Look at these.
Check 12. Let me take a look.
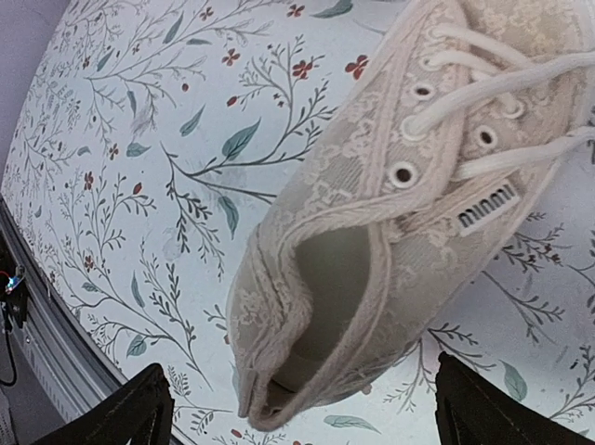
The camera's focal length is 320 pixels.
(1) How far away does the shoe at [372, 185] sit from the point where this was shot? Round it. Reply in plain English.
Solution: The depth of the shoe at [372, 185] is 4 in.
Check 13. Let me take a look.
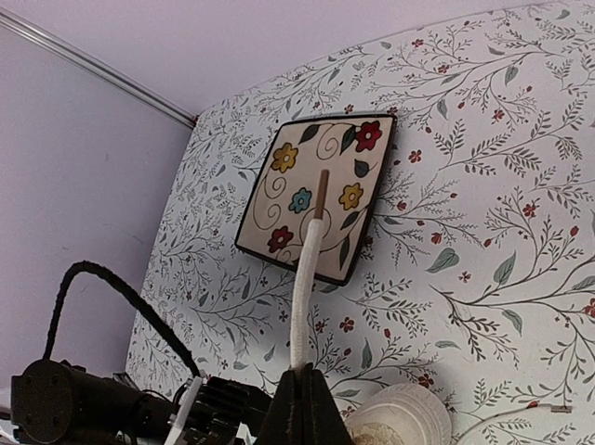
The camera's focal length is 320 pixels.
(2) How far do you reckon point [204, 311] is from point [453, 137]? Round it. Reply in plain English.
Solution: Measured point to point, point [204, 311] and point [453, 137] are 17 in apart.
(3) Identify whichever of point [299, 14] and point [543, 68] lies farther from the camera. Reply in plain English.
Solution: Comparing point [543, 68] and point [299, 14], the more distant object is point [299, 14].
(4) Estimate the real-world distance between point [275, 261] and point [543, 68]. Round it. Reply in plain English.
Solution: The segment joining point [275, 261] and point [543, 68] has a length of 16 in.
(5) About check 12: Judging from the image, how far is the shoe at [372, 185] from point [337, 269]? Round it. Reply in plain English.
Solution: In the real scene, the shoe at [372, 185] and point [337, 269] are separated by 1 in, point to point.
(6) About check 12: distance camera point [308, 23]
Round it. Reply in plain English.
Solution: Seen from the camera, point [308, 23] lies at a depth of 7 in.
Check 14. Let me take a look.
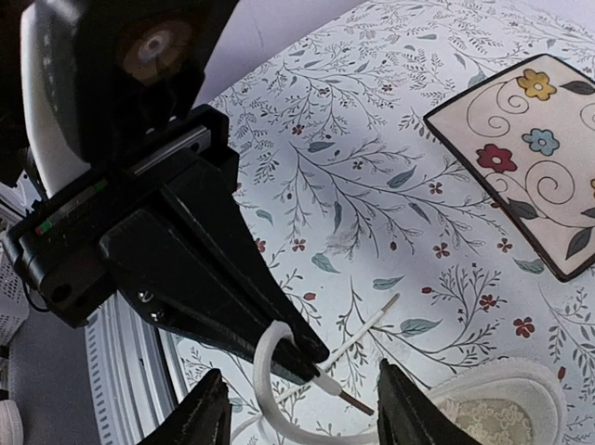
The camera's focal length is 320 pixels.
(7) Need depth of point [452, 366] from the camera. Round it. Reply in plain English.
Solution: Measured from the camera, point [452, 366] is 8 in away.
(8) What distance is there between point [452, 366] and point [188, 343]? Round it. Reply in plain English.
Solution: The estimated distance from point [188, 343] to point [452, 366] is 10 in.
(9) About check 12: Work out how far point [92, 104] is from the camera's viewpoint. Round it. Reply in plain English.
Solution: Point [92, 104] sits 10 in from the camera.
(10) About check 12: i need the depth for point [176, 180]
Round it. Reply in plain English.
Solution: Measured from the camera, point [176, 180] is 8 in away.
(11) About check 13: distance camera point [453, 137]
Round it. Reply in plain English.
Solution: The distance between the lens and point [453, 137] is 12 in.
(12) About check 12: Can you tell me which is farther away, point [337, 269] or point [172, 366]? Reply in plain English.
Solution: Looking at point [337, 269] and point [172, 366], the one further back is point [172, 366].
